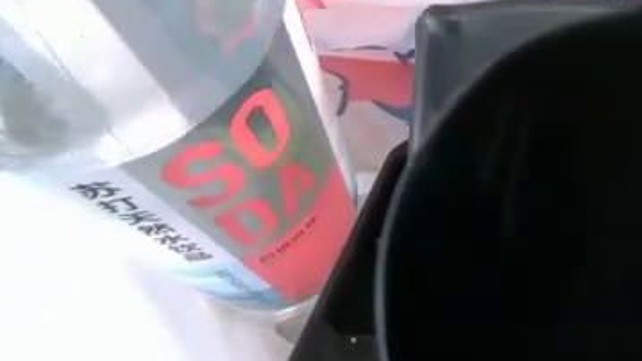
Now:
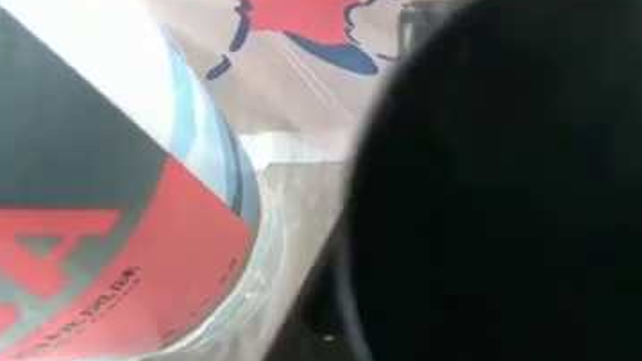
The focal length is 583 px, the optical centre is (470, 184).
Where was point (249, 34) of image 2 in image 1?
[348, 103]
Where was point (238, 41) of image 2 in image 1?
[341, 109]
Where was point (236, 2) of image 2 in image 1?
[340, 83]
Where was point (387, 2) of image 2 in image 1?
hidden
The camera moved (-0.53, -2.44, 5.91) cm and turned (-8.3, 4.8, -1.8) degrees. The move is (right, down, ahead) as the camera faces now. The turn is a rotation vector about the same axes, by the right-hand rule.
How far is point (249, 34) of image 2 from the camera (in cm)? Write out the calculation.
Match in image 1: (348, 103)
Lens distortion: small
With the camera's turn undone = (348, 103) rotated by (8.3, -4.8, 1.8) degrees = (295, 7)
Shift in x = 295 - 249 = 46 px
Pixels from centre = 295 - 470 = -175 px
Depth = (focal length * move right - pixels from centre * move ahead) / shift = (583 * (-0.53) - (-175) * 5.91) / 46 = (-308.99 - (-1034.25)) / 46 = 725.26 / 46 = 15.8 cm
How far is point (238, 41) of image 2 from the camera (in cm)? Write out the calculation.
Match in image 1: (341, 109)
Lens distortion: small
With the camera's turn undone = (341, 109) rotated by (8.3, -4.8, 1.8) degrees = (288, 13)
Shift in x = 288 - 238 = 50 px
Pixels from centre = 288 - 470 = -182 px
Depth = (focal length * move right - pixels from centre * move ahead) / shift = (583 * (-0.53) - (-182) * 5.91) / 50 = (-308.99 - (-1075.62)) / 50 = 766.63 / 50 = 15.3 cm
